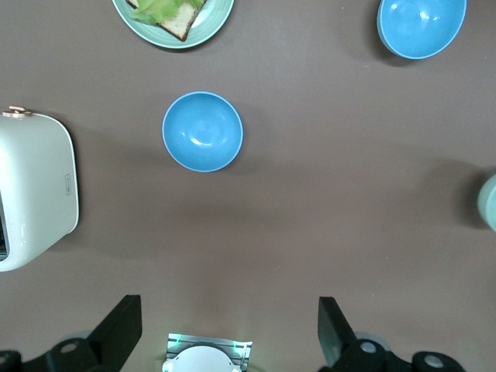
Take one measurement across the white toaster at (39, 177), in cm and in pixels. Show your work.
True span ≈ 23.7 cm
Edge pixels: (39, 114), (39, 254)
Apparent span = 254 - 114 = 140 px
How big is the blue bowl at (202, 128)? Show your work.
True span ≈ 13.4 cm
Edge pixels: (203, 91), (203, 171)
Apparent span = 171 - 91 = 80 px
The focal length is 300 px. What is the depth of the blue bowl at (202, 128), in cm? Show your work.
Depth = focal length · true span / apparent span = 300 · 13.4 / 80 = 50.2 cm
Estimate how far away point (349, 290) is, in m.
0.674
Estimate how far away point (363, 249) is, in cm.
64.3
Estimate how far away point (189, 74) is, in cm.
52.5
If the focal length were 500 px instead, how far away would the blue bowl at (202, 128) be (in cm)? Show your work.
Depth = focal length · true span / apparent span = 500 · 13.4 / 80 = 83.8 cm
